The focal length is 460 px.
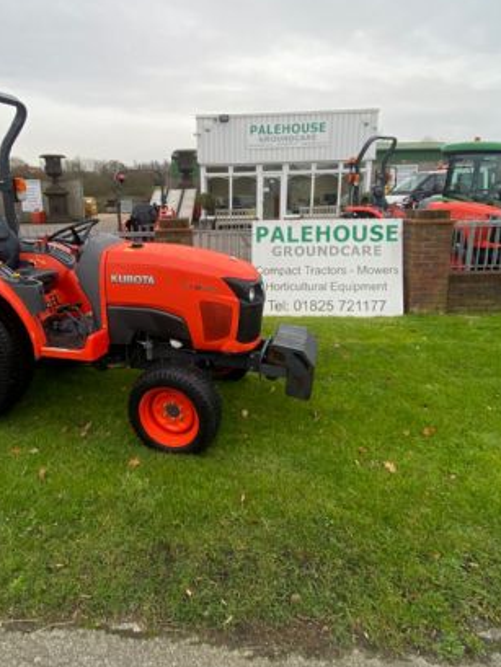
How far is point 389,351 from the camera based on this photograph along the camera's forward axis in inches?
191

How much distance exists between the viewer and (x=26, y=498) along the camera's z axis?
2.48 meters

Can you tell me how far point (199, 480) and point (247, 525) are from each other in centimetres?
42

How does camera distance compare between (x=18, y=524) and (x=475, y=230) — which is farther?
(x=475, y=230)

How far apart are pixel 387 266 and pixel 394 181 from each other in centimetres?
1913

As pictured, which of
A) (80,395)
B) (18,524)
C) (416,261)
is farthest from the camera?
(416,261)

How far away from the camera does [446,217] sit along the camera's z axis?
5864mm

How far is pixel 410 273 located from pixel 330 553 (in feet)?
14.7

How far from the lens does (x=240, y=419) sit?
3.40 m

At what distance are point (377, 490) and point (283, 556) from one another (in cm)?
75

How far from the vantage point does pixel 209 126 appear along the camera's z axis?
1531cm

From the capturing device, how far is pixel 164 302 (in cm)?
282

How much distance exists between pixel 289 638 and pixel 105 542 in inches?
36.0

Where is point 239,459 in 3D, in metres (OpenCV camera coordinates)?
(-0.09, 0.76, 2.94)

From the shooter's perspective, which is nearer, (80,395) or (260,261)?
(80,395)

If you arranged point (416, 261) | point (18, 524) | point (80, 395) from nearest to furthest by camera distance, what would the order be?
point (18, 524) → point (80, 395) → point (416, 261)

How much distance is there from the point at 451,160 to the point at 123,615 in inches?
349

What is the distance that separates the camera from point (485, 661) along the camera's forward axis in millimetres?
1933

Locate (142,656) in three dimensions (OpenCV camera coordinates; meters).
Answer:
(-0.41, 1.19, 1.80)

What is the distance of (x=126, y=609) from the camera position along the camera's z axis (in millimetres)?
1955

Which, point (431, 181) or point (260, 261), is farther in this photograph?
point (431, 181)

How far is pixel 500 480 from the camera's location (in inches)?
114

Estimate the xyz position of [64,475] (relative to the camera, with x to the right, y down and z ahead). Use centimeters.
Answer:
(-111, 82, 268)
